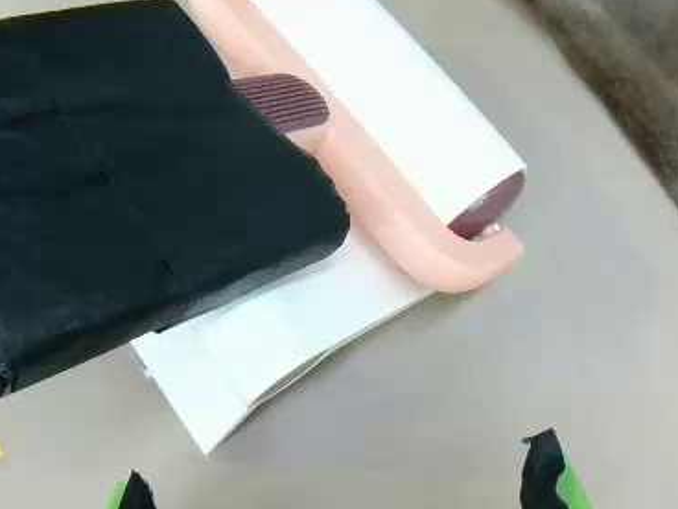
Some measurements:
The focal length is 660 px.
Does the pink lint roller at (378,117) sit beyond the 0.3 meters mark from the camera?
No.
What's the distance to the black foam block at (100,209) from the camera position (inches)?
Approx. 4.5 inches.
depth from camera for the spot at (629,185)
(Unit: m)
Approx. 0.238 meters.
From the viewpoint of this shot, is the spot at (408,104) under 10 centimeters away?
No.
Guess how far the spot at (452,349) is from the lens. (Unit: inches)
Approx. 9.3 inches.
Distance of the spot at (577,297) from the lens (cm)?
Approx. 23.4 centimeters.
